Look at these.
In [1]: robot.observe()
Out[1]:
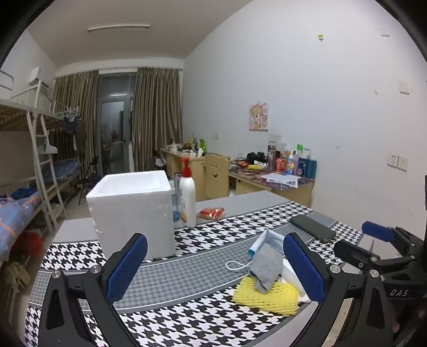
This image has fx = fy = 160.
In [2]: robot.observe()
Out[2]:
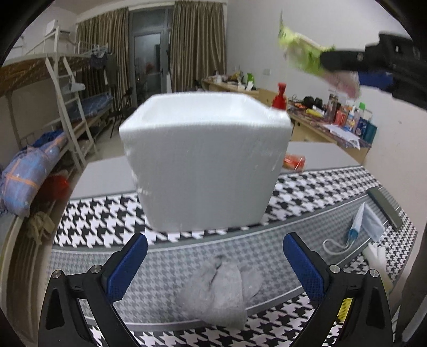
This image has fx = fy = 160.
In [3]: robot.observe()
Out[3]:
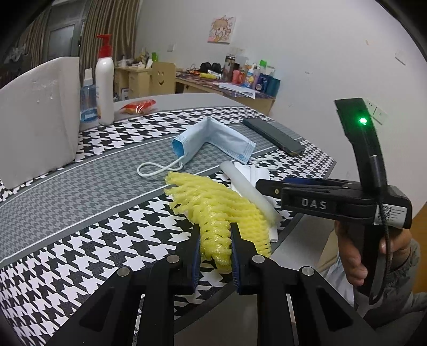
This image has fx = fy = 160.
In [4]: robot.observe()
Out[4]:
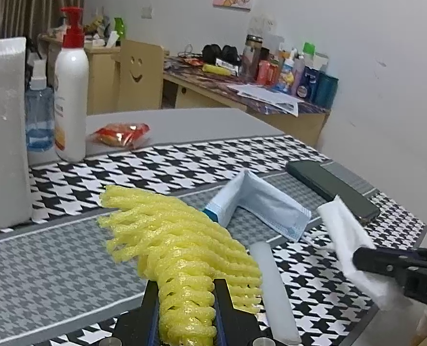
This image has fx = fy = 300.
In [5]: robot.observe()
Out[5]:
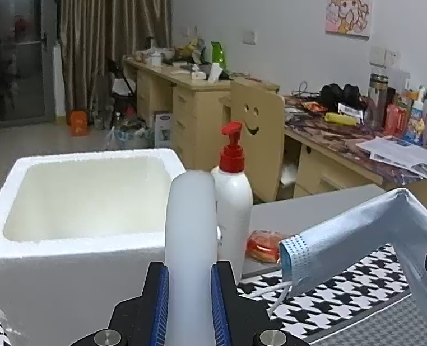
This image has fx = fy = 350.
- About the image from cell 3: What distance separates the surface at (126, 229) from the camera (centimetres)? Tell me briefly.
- Roughly 13.7 cm.
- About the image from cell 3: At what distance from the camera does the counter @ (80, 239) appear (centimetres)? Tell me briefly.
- Estimated at 11.3 cm.
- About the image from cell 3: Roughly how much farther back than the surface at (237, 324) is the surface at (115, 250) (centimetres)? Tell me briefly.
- Estimated 2.4 cm.
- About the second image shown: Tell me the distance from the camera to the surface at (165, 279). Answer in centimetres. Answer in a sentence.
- The camera is 17.8 cm from the surface at (165, 279).
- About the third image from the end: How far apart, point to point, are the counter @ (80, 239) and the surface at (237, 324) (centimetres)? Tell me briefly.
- Looks like 16.0 cm.
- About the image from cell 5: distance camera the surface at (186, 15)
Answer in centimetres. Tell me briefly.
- Somewhere near 318.5 cm.
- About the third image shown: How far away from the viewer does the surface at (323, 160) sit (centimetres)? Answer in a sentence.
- I'd estimate 36.4 cm.
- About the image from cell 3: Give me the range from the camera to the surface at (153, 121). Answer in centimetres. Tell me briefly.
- Looks like 31.1 cm.
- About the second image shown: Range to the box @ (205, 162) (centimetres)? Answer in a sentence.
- It's 16.3 cm away.
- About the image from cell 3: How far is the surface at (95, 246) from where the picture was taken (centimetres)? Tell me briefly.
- Close to 11.5 cm.
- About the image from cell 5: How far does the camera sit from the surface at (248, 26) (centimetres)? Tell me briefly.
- Estimated at 227.2 cm.
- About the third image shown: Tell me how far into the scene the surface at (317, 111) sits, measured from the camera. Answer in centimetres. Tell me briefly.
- 86.4 cm or so.
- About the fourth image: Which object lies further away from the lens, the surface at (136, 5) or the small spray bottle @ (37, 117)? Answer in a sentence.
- The surface at (136, 5) is further away.
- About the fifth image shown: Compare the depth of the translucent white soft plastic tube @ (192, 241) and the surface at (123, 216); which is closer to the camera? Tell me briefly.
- Should be the translucent white soft plastic tube @ (192, 241).
